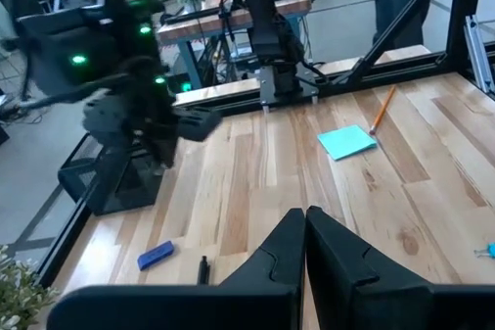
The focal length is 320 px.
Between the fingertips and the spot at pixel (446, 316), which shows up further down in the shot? In the shot, the spot at pixel (446, 316) appears further down.
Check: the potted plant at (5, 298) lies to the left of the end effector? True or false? True
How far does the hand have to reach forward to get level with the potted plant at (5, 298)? I'd say 4.2 inches.
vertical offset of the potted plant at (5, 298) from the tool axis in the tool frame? Go 5.2 inches down.
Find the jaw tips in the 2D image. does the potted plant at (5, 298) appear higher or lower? The potted plant at (5, 298) is lower in the 2D image.
